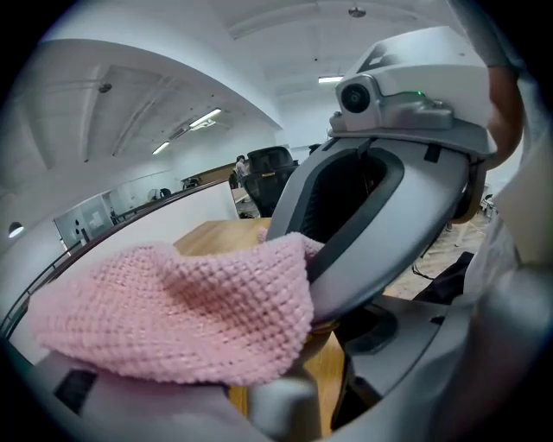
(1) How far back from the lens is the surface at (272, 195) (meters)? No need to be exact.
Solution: About 1.07 m.
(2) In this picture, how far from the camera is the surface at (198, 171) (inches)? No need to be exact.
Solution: Roughly 194 in from the viewpoint.
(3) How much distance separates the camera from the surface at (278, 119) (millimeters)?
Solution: It's roughly 3255 mm from the lens.
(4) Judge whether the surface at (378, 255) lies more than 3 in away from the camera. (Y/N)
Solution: N
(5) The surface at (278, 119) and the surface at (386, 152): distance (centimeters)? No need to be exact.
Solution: They're about 442 cm apart.
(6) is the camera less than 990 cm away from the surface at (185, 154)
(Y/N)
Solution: Y
